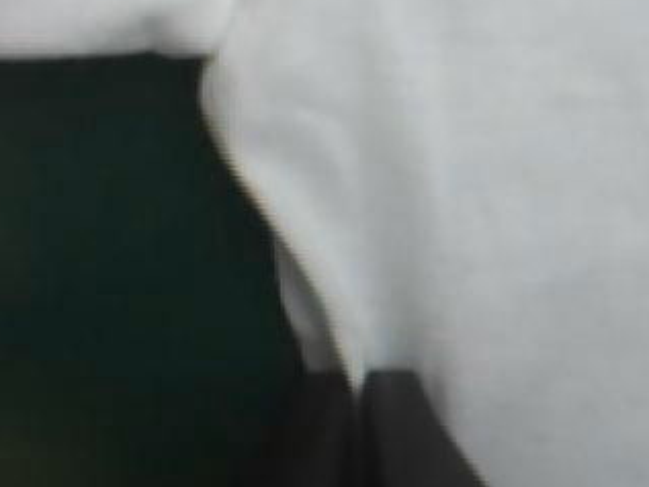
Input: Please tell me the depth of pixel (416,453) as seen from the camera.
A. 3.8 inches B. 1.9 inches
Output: A
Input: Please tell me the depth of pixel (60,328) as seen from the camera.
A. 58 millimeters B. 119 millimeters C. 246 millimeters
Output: B
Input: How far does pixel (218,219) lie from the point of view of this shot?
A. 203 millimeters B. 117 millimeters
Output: B
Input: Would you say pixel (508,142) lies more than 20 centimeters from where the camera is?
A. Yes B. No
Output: B
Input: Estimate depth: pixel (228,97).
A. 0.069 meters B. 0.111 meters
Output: B
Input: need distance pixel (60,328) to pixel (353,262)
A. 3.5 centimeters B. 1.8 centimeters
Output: A
